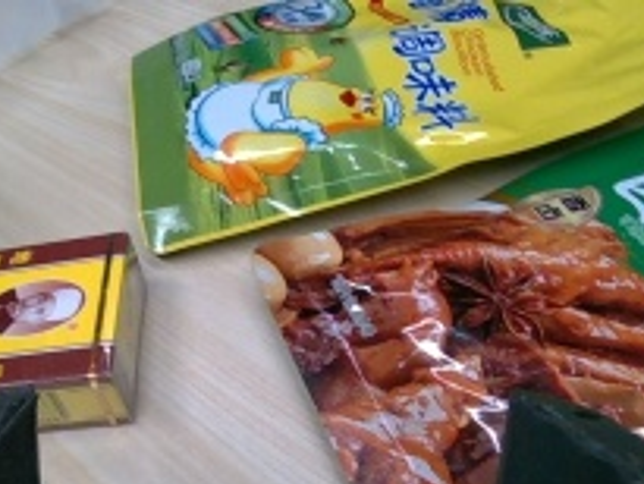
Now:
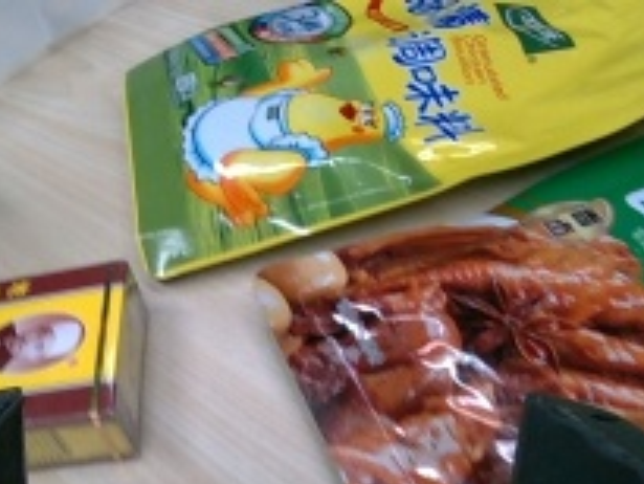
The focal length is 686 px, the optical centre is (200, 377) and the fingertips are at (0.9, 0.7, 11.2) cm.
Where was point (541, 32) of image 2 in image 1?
[538, 29]
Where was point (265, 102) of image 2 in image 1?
[267, 86]
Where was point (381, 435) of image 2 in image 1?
[371, 404]
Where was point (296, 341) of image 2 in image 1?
[291, 313]
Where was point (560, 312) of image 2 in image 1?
[547, 291]
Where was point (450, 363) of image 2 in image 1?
[440, 338]
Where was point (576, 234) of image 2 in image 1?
[565, 218]
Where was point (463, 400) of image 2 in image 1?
[450, 373]
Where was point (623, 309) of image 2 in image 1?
[607, 290]
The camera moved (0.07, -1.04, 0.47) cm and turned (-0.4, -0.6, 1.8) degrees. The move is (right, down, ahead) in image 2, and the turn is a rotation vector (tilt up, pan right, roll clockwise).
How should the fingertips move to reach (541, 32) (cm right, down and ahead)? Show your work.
Same point in image 1: (538, 29)
Lens distortion: small
Corrected for the turn = (538, 29) rotated by (0.4, 0.6, -1.8) degrees = (537, 10)
Disparity in y = 10 - 32 = -22 px
Pixels from centre = 10 - 377 = -367 px
Depth = (focal length * move down - pixels from centre * move ahead) / disparity = (686 * (-1.04) - (-367) * 0.47) / (-22) = (-713.44 - (-172.49)) / (-22) = -540.95 / (-22) = 24.6 cm
Right of the camera ~ 12.4 cm
Down from the camera ~ -12.5 cm
From the fingertips = (right, down, depth) - fingertips = (12.4, -12.5, 24.6) - (0.9, 0.7, 11.2) = (11.5, -13.2, 13.4) cm
Is that point where the fingertips would close? no
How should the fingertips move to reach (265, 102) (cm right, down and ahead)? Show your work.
Same point in image 1: (267, 86)
Lens distortion: small
Corrected for the turn = (267, 86) rotated by (0.4, 0.6, -1.8) degrees = (265, 78)
Disparity in y = 78 - 102 = -24 px
Pixels from centre = 78 - 377 = -299 px
Depth = (focal length * move down - pixels from centre * move ahead) / disparity = (686 * (-1.04) - (-299) * 0.47) / (-24) = (-713.44 - (-140.53)) / (-24) = -572.91 / (-24) = 23.9 cm
Right of the camera = (x - centre x) * depth / focal length = (265 - 200) * 23.9 / 686 = 2.3 cm
Down from the camera = (y - centre y) * depth / focal length = (102 - 377) * 23.9 / 686 = -9.6 cm
From the fingertips = (right, down, depth) - fingertips = (2.3, -9.6, 23.9) - (0.9, 0.7, 11.2) = (1.4, -10.3, 12.7) cm
Is that point where the fingertips would close? no
